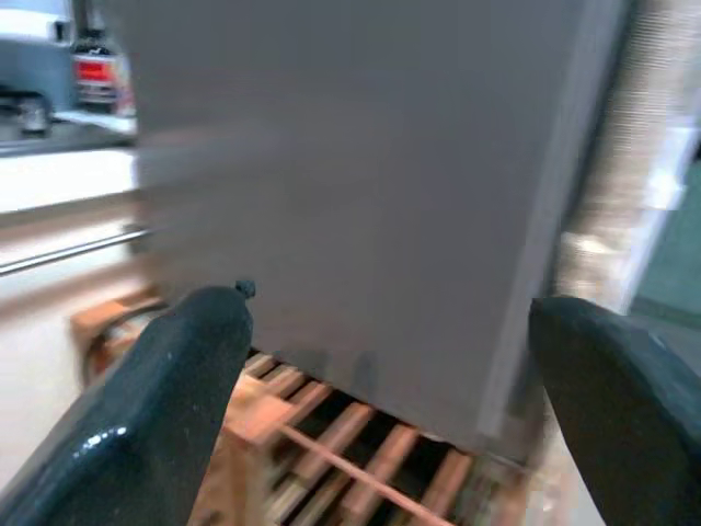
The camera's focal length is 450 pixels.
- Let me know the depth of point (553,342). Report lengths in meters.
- Point (553,342) sits about 0.089 m away.
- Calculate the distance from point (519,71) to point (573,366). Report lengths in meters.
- The distance is about 0.192 m.
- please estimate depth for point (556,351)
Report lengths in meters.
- Its depth is about 0.087 m.
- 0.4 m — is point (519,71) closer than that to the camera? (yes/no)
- Yes
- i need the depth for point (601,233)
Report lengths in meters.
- Maybe 0.240 m.
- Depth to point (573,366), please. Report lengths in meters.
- It's 0.081 m away.
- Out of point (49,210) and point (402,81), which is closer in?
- Point (402,81).
